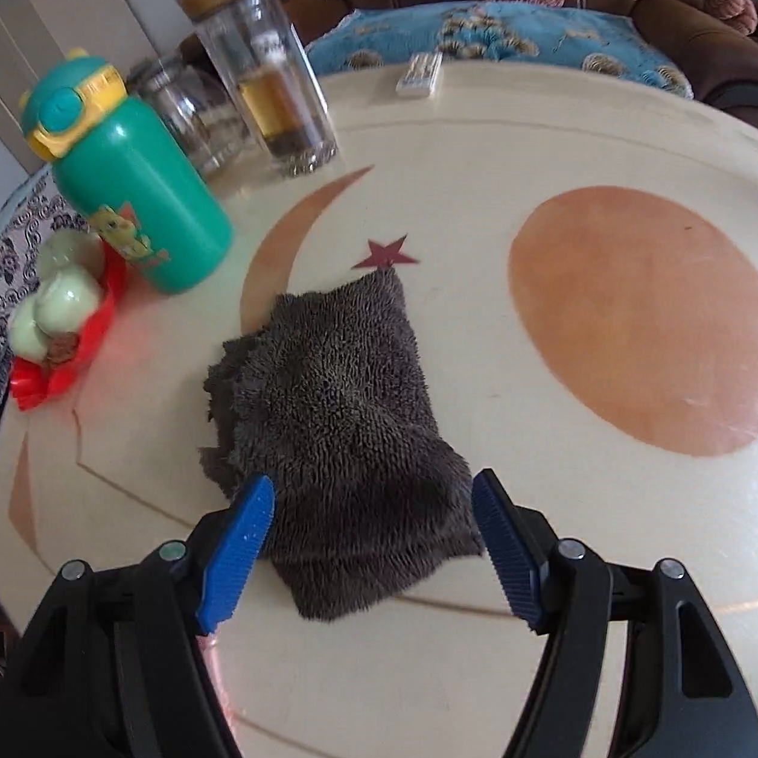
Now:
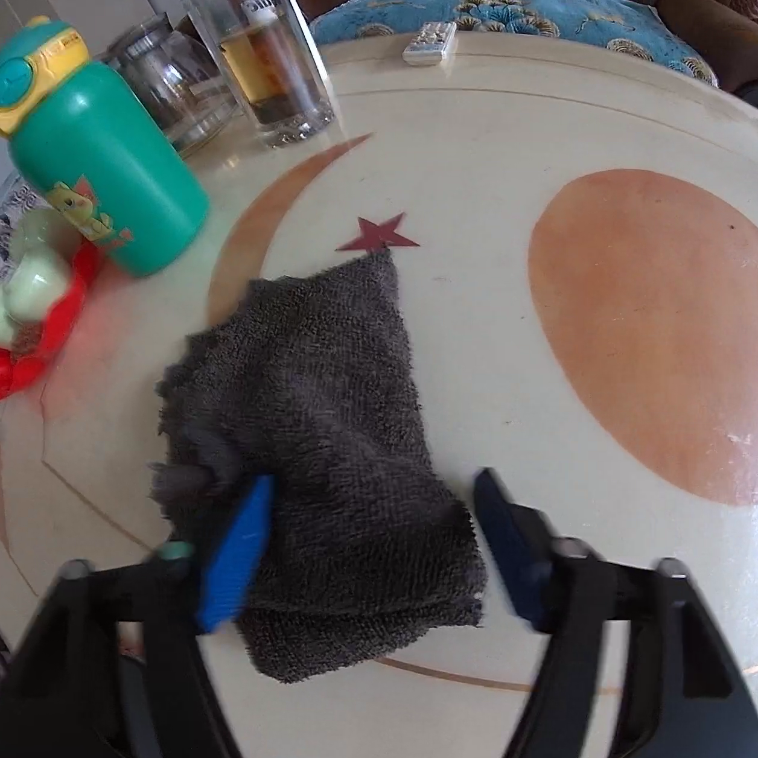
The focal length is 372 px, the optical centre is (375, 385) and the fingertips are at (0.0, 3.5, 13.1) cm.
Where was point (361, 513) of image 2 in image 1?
[384, 464]
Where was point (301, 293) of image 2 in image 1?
[326, 304]
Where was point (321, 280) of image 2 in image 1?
[342, 293]
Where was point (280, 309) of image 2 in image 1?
[309, 317]
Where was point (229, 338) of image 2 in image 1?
[267, 341]
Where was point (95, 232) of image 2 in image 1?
[134, 251]
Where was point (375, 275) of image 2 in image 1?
[385, 287]
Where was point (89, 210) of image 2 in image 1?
[131, 231]
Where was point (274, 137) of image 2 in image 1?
[286, 169]
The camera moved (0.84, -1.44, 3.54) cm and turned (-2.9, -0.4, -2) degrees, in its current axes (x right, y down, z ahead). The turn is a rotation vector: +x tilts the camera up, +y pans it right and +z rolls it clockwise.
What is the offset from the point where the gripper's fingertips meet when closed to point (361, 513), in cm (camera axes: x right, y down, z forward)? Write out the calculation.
Same point in image 1: (384, 464)
Lens distortion: small
Without the rotation = (384, 464) rotated by (2.9, 0.4, 2) degrees = (384, 445)
Shift in y = 445 - 513 = -68 px
Pixels from centre = 445 - 385 = 60 px
Depth = (focal length * move down - pixels from centre * move ahead) / shift = (372 * (-1.44) - 60 * 3.54) / (-68) = (-535.68 - 212.4) / (-68) = -748.08 / (-68) = 11.0 cm
Right of the camera ≈ -0.4 cm
Down from the camera ≈ 4.0 cm
From the fingertips = (right, down, depth) - fingertips = (-0.4, 4.0, 11.0) - (0.0, 3.5, 13.1) = (-0.4, 0.5, -2.1) cm
Is that point where the fingertips would close? yes
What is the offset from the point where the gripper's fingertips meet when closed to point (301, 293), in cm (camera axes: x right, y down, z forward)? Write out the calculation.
Same point in image 1: (326, 304)
Lens distortion: small
Without the rotation = (326, 304) rotated by (2.9, 0.4, 2) degrees = (331, 282)
Shift in x = 331 - 301 = 30 px
Pixels from centre = 331 - 375 = -44 px
Depth = (focal length * move right - pixels from centre * move ahead) / shift = (372 * 0.84 - (-44) * 3.54) / 30 = (312.48 - (-155.76)) / 30 = 468.24 / 30 = 15.6 cm
Right of the camera ≈ -3.2 cm
Down from the camera ≈ -4.0 cm
From the fingertips = (right, down, depth) - fingertips = (-3.2, -4.0, 15.6) - (0.0, 3.5, 13.1) = (-3.2, -7.5, 2.5) cm
Is that point where the fingertips would close? no
